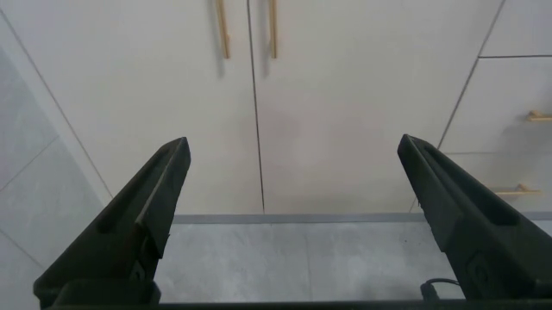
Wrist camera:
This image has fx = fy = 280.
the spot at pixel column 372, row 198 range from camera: 0.765 m
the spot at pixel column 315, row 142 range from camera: 0.638 m
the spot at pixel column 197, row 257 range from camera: 0.829 m
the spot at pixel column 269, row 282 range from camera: 0.772 m
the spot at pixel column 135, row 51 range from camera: 0.500 m
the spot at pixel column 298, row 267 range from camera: 0.800 m
